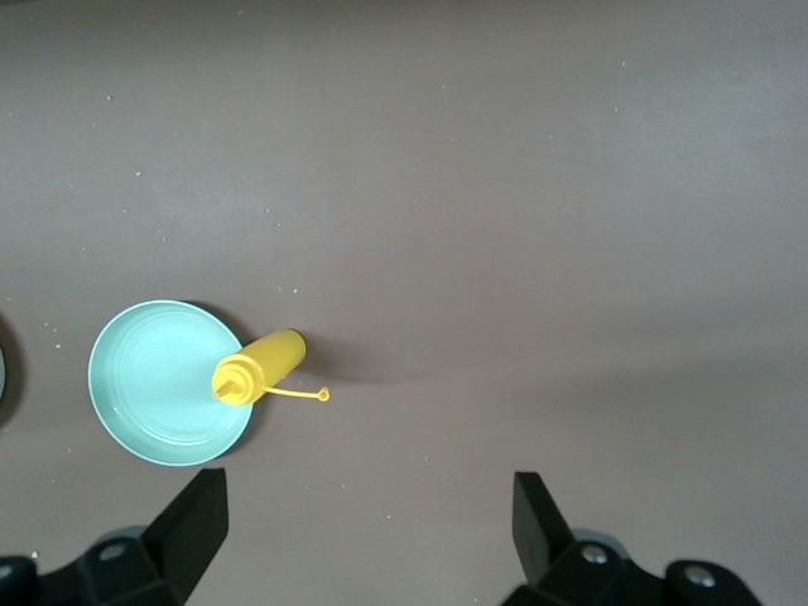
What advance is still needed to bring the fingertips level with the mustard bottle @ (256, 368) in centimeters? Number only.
26.9
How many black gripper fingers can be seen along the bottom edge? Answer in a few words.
Two gripper fingers.
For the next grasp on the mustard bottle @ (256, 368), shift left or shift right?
left
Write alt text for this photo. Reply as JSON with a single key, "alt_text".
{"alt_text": "A yellow squeeze bottle lying partly over the edge of a light blue plate on a grey surface, with black gripper fingers at the bottom of the view."}
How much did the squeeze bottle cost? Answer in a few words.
Can't tell from the photo.
